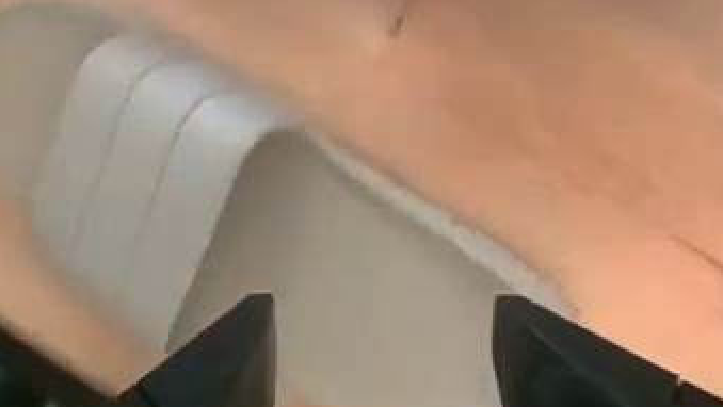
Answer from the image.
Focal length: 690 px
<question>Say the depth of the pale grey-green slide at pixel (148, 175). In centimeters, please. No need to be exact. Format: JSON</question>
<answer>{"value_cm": 23}</answer>
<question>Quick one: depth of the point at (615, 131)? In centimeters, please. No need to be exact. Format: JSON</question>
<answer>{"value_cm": 25}</answer>
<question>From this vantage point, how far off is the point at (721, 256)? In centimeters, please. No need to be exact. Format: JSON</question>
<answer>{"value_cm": 25}</answer>
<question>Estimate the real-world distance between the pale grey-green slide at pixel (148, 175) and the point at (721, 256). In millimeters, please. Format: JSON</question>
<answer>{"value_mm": 204}</answer>
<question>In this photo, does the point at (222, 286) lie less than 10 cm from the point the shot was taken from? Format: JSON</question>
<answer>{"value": false}</answer>
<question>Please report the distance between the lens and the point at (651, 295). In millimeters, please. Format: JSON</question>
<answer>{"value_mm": 257}</answer>
